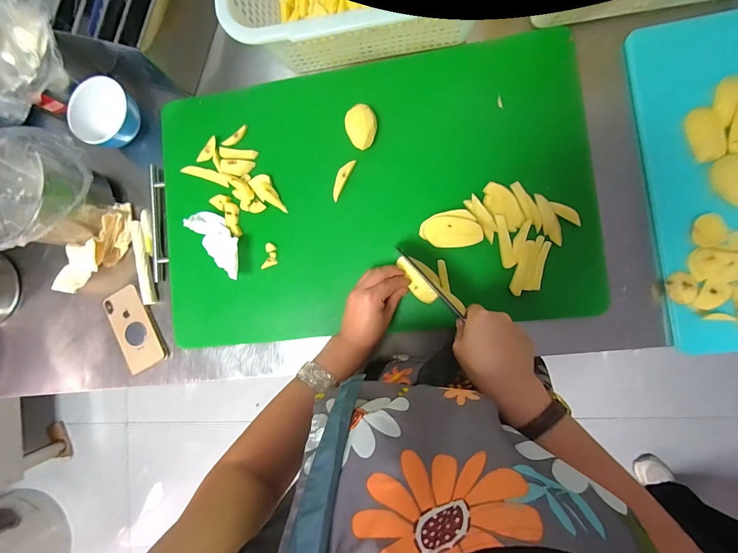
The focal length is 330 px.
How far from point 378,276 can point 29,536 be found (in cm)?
192.7

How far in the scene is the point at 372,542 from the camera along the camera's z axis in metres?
0.17

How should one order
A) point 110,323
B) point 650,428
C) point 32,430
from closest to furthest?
point 110,323 < point 650,428 < point 32,430

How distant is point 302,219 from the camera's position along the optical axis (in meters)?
0.51

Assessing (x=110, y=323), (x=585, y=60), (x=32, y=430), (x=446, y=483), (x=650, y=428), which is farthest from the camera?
(x=32, y=430)

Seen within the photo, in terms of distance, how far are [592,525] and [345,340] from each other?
0.29m

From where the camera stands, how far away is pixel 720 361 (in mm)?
1019

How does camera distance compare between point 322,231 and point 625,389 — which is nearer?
point 322,231

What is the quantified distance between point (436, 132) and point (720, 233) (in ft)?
1.26

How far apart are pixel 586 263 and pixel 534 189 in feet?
0.40

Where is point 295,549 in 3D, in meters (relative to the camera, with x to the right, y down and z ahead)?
(-0.039, 0.145, 0.175)

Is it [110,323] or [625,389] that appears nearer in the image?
[110,323]

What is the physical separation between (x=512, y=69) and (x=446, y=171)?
0.17 metres

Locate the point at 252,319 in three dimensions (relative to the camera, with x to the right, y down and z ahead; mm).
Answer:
(-187, 68, 527)

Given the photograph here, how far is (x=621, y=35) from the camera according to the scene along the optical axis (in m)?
0.46

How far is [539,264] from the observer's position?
443 mm

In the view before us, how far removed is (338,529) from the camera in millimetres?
180

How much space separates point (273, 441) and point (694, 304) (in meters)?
0.53

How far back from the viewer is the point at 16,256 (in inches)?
22.65

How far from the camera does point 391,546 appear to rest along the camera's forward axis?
0.17 m

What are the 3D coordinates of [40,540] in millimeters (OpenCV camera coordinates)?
(-1318, 1058, 1321)

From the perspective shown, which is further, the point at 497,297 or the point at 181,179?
the point at 181,179

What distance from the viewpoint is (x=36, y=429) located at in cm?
128.5
